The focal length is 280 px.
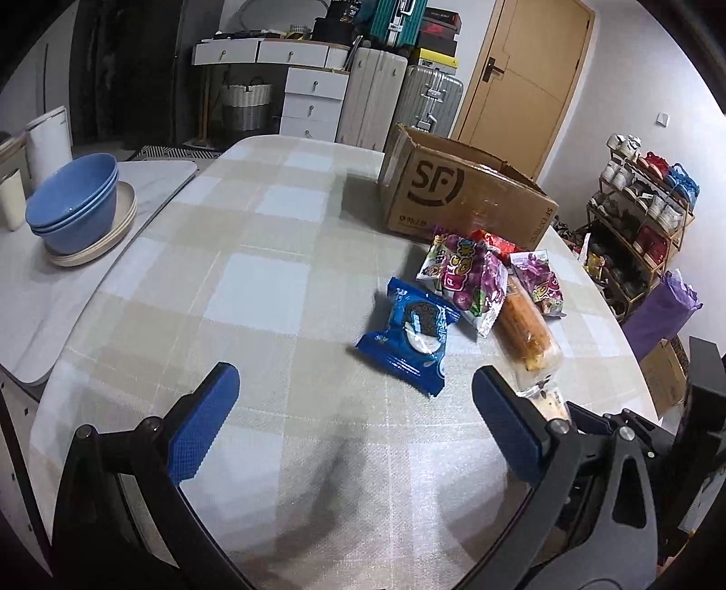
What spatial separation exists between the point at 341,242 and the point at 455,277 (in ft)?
0.40

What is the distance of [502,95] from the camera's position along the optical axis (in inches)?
69.26

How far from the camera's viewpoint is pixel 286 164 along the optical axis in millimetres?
419

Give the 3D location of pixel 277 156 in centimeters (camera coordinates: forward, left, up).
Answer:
(43.7, 13.6, 22.7)

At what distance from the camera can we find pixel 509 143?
2.08 metres

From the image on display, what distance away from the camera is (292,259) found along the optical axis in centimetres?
25.2

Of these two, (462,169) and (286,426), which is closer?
(286,426)

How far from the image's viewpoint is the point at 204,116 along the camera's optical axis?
59.36 inches

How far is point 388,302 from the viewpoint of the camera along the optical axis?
241 mm

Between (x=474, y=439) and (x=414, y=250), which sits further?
(x=414, y=250)

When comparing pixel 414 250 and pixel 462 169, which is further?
pixel 414 250

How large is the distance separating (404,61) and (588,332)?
1.68 metres

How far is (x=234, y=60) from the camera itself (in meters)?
1.14

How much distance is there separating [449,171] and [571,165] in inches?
106.35

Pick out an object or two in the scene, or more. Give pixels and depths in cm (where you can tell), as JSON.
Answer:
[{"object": "shoe rack", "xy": [645, 213]}, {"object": "Oreo pack", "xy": [413, 336], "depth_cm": 18.3}, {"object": "checked tablecloth", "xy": [254, 291], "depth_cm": 21.4}, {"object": "box", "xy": [458, 195], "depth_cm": 28.7}]

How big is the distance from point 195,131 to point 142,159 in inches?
18.22

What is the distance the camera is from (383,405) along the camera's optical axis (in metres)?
0.17

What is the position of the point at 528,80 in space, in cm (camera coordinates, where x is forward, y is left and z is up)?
(160.3, -153.1, 182.6)
